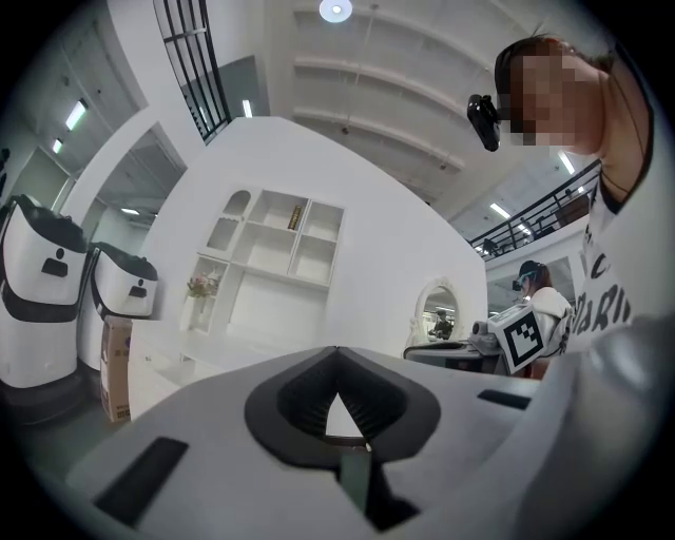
* **distance from camera to point (457, 324) (m):** 1.4
* **distance from camera to point (451, 159) (m):** 4.1
* **distance from camera to point (464, 196) (m):** 4.4
* **distance from camera to point (320, 280) (m):** 1.3
* **distance from camera to point (340, 344) (m):** 1.2
* **distance from camera to point (309, 206) (m):** 1.2
